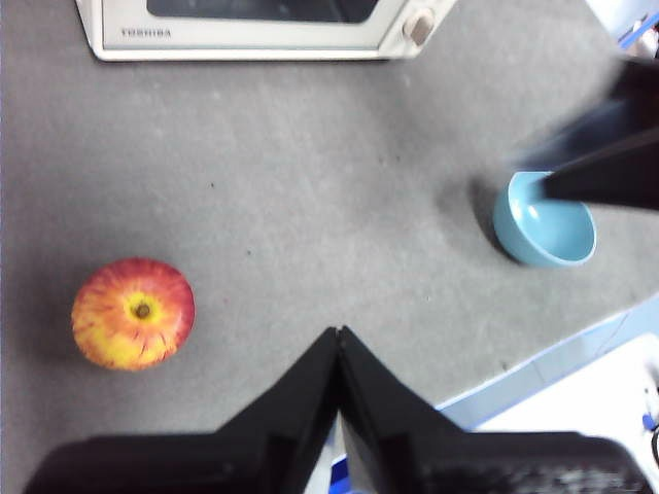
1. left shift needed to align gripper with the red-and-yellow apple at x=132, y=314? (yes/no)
Yes
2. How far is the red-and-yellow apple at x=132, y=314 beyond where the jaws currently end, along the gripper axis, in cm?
15.0 cm
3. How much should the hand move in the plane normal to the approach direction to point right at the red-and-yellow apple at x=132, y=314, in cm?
Left: 12.6 cm; down: 6.8 cm
